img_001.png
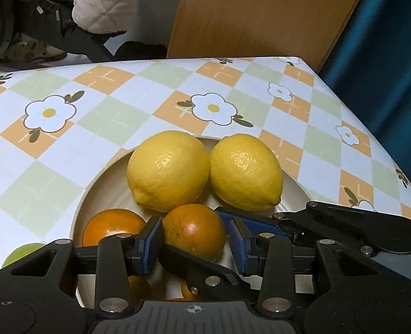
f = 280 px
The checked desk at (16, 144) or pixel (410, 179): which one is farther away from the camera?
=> Pixel (410, 179)
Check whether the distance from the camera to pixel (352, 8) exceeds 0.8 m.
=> No
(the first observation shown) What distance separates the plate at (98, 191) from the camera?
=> 0.187 m
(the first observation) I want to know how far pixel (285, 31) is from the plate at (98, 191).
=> 0.461 m
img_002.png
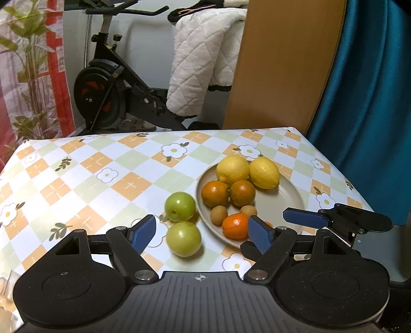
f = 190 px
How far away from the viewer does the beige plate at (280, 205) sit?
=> 0.332 m
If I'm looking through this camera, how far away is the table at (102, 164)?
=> 0.362 m
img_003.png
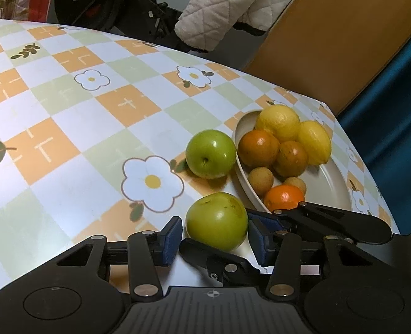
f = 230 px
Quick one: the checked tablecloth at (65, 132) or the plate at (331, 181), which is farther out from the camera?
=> The plate
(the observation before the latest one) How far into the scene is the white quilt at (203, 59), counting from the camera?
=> 0.657 m
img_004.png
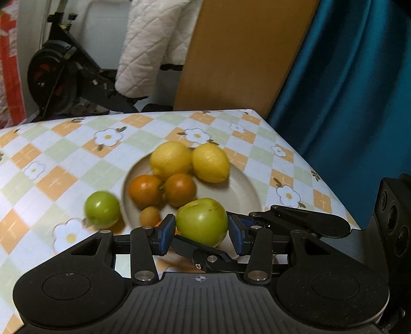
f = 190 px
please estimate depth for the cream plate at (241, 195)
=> 0.299 m
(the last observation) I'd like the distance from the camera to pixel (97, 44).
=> 0.915 m
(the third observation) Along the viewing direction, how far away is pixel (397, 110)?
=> 0.480 m
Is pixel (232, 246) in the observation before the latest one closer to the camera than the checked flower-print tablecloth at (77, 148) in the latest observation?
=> Yes
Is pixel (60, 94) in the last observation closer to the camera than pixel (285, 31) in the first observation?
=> No
